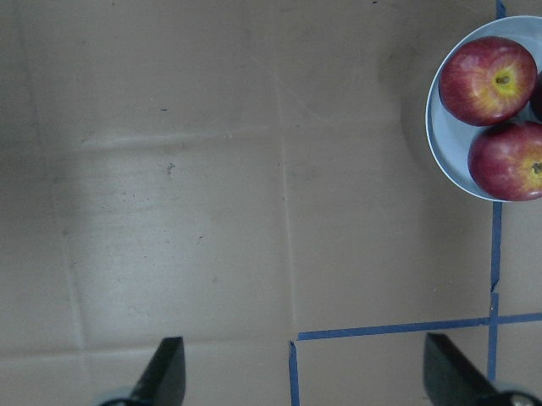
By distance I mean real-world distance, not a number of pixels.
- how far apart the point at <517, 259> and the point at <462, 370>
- About 0.39 metres.
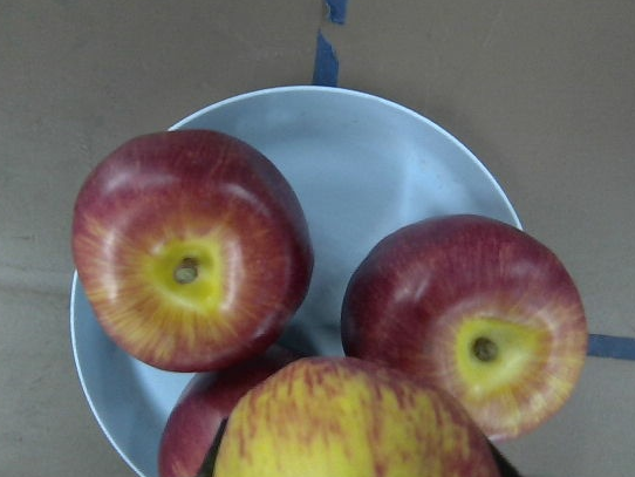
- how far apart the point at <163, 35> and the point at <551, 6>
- About 0.15 metres.
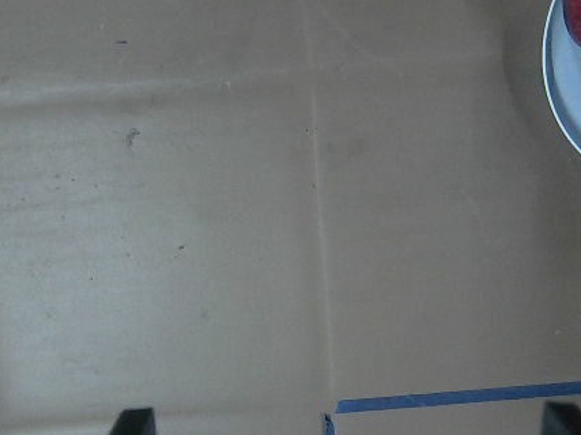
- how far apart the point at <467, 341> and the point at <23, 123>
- About 0.34 metres.
